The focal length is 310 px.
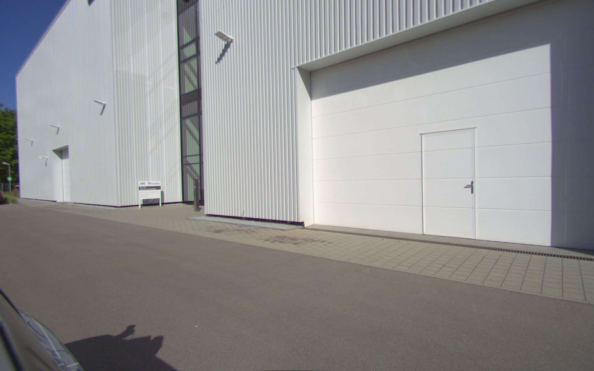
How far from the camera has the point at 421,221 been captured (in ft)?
23.1

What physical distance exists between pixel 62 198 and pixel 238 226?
83.7ft

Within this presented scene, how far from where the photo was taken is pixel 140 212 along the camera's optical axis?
15.4 meters

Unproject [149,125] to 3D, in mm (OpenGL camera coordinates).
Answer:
(-8567, 3461, -18507)

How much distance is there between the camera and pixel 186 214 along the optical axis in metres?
14.1

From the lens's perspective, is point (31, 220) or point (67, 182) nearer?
point (31, 220)

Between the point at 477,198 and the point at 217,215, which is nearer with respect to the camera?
the point at 477,198

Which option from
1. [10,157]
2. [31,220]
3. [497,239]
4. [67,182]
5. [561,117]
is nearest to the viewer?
[561,117]

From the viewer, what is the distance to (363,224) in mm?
8034

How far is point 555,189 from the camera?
5.51 m

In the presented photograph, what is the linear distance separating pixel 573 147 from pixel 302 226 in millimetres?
5999

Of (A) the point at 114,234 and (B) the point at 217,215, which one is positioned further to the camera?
(B) the point at 217,215

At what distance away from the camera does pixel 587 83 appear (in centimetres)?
522

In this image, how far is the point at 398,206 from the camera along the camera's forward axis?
739 cm

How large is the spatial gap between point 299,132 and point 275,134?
0.86 m

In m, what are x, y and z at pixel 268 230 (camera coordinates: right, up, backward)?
(-0.66, -1.23, -8.41)

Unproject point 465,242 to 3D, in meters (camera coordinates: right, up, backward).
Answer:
(3.62, -1.18, -6.46)

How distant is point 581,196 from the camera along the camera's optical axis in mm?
5305

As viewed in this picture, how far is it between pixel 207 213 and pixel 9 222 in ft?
27.5

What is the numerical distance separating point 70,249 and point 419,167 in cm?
830

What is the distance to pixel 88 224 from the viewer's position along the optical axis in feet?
37.7

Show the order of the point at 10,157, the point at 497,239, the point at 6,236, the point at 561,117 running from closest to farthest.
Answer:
the point at 561,117 → the point at 497,239 → the point at 6,236 → the point at 10,157

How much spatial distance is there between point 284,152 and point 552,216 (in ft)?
20.1
